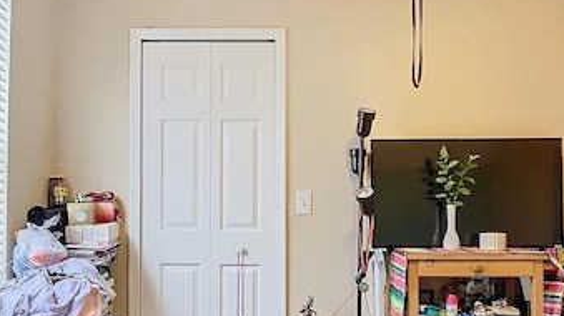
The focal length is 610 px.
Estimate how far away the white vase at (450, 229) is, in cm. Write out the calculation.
Edge pixels: (451, 203), (451, 250)
True span ≈ 23.3 cm
Apparent span = 250 − 203 = 47 px
Distance from the camera = focal length × true span ÷ apparent span = 610 × 23.3 ÷ 47 = 302.4 cm
